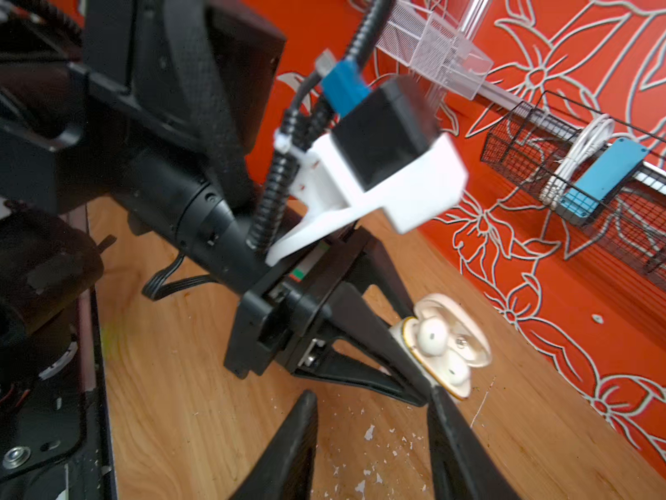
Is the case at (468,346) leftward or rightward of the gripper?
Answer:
right
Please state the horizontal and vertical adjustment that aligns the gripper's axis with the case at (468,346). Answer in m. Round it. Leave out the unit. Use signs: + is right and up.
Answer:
[0.05, -0.04]
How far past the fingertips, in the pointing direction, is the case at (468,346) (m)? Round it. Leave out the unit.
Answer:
0.06
